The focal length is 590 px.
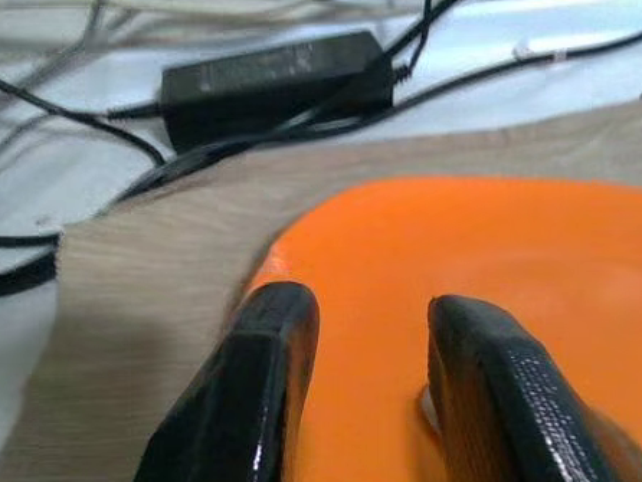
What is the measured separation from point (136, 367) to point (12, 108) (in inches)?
9.45

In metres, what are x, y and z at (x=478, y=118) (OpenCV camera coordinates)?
(0.087, -0.067, 0.323)

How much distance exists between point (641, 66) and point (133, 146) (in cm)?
30.2

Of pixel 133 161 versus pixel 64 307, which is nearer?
pixel 64 307

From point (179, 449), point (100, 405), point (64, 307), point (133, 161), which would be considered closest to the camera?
point (179, 449)

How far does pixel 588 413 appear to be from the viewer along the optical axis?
6.5cm

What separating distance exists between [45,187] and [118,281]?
112 mm

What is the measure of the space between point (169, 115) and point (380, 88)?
0.120 meters

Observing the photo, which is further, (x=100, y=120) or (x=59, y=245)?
(x=100, y=120)

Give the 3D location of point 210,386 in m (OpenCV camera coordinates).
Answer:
(-0.013, 0.017, 0.069)

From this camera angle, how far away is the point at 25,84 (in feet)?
1.187

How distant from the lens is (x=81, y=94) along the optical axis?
1.192ft

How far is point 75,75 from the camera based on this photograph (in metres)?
0.368

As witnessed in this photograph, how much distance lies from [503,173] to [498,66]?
0.393 feet

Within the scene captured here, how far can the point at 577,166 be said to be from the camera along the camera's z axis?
0.866 ft

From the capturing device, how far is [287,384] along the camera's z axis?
0.229 ft

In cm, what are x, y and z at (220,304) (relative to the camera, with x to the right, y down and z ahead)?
(-3.8, 2.4, 22.2)

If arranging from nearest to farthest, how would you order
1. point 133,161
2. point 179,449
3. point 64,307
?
point 179,449 → point 64,307 → point 133,161

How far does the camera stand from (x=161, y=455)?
0.063m

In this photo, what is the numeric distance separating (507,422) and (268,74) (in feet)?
0.969

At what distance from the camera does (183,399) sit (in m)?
0.071

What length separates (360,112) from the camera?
33.7 cm
